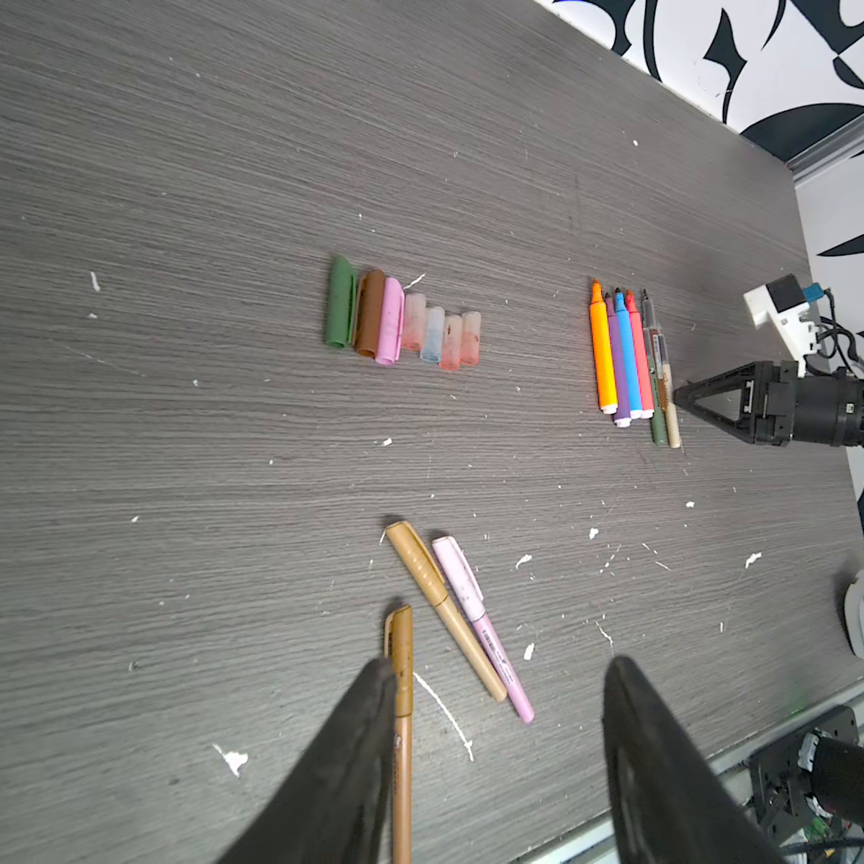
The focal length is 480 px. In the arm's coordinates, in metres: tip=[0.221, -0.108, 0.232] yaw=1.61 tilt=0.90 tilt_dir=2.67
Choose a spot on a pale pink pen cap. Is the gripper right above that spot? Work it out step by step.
Pale pink pen cap: pixel (389, 328)
Where the gripper would land: (285, 610)
Error right in the picture ≈ 0.046 m
Error up in the picture ≈ 0.169 m
Picture right, in the arm's axes = (cos(yaw), sin(yaw)) = (cos(1.61), sin(1.61)) = (-0.039, 0.999)
Picture up, in the arm's axes = (-sin(yaw), cos(yaw)) = (-0.999, -0.039)
Move = error right · picture right + error up · picture up = 0.046 · (-0.039, 0.999) + 0.169 · (-0.999, -0.039) = (-0.171, 0.039) m
Target = tip + move = (0.221, -0.108) + (-0.171, 0.039) = (0.050, -0.069) m
Length of the move = √((-0.171)² + 0.039²) = 0.175 m
Lined up (within 0.02 m)? 0.175 ≥ 0.02, so no
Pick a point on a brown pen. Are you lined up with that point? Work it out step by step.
Brown pen: pixel (404, 538)
Where the gripper would land: (285, 610)
Error right in the picture ≈ 0.066 m
Error up in the picture ≈ 0.039 m
Picture right, in the arm's axes = (cos(yaw), sin(yaw)) = (cos(1.61), sin(1.61)) = (-0.039, 0.999)
Picture up, in the arm's axes = (-sin(yaw), cos(yaw)) = (-0.999, -0.039)
Move = error right · picture right + error up · picture up = 0.066 · (-0.039, 0.999) + 0.039 · (-0.999, -0.039) = (-0.042, 0.064) m
Target = tip + move = (0.221, -0.108) + (-0.042, 0.064) = (0.179, -0.044) m
Length of the move = √((-0.042)² + 0.064²) = 0.077 m
Lined up (within 0.02 m)? 0.077 ≥ 0.02, so no
